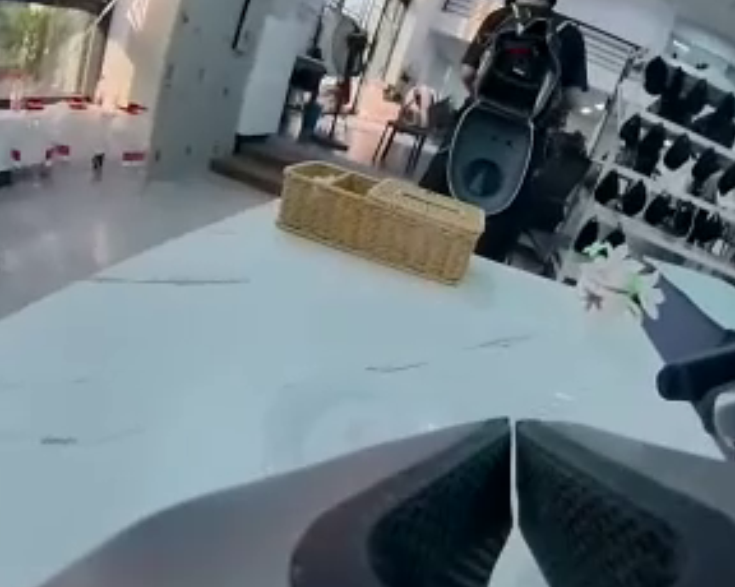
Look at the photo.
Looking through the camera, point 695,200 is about 6.3 feet away.
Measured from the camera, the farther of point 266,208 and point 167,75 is point 167,75.
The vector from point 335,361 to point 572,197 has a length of 9.3 feet.
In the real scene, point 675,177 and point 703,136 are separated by 1.2 feet, point to point.
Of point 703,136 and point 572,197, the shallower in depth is point 703,136.
